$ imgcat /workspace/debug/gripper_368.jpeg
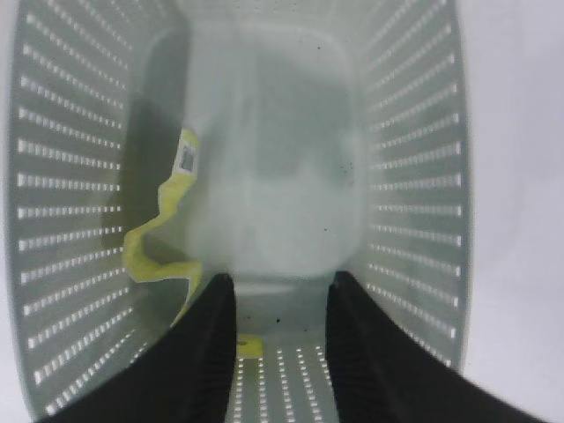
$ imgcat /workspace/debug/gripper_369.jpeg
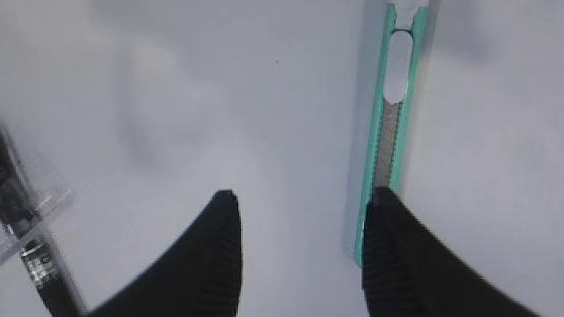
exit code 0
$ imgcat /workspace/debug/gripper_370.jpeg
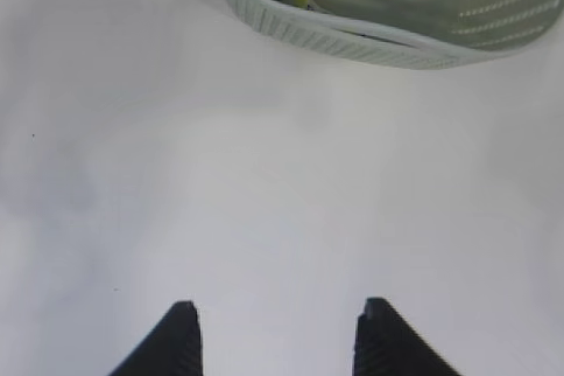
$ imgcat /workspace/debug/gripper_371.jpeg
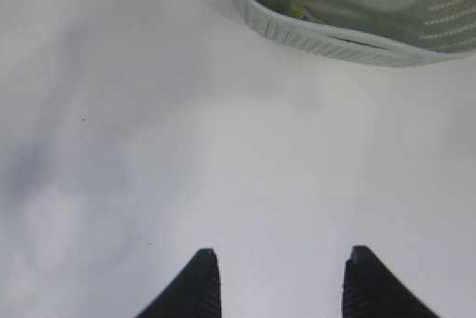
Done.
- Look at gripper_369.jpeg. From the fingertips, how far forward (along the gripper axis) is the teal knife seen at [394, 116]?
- Approximately 0.076m.
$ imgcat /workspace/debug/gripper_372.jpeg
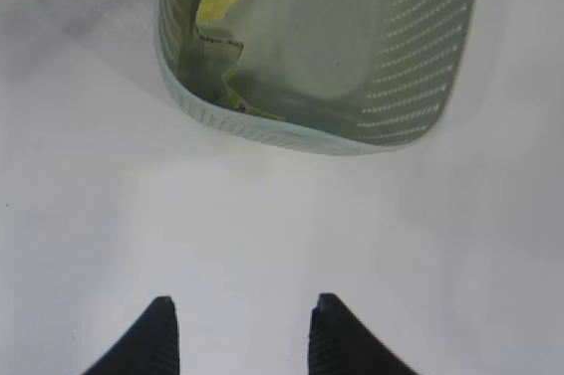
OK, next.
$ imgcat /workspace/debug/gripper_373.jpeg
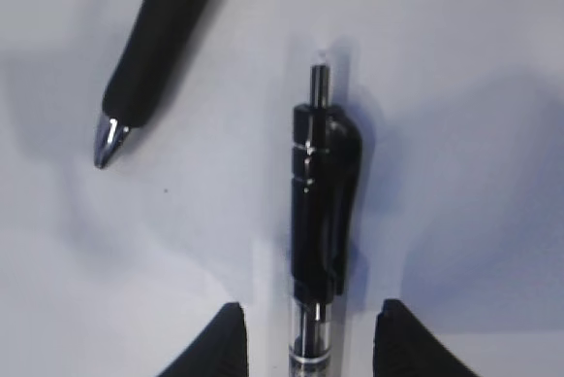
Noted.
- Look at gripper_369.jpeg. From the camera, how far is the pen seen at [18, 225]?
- 0.246m.
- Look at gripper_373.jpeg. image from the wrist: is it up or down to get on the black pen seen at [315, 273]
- Up.
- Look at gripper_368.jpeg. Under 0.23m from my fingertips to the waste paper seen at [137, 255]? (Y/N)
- Y
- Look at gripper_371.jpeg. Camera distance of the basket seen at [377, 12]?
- It's 0.318m away.
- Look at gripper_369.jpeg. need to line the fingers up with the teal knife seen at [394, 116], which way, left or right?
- Pretty sure it's right.
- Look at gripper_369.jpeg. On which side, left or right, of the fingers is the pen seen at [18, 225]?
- Left.
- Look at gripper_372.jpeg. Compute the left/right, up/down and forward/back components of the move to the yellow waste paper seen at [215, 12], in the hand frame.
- That's 0.012m left, 0.057m up and 0.235m forward.
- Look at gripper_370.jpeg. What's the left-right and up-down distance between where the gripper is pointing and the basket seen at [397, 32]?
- Move 0.048m right and 0.040m up to align with the basket seen at [397, 32].
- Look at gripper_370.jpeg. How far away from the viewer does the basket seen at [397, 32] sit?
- About 0.216m.
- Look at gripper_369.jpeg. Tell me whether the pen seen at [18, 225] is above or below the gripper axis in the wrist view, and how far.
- Around 0.084m down, I think.
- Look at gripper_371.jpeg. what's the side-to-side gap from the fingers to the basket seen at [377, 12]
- Just about 0.071m right.
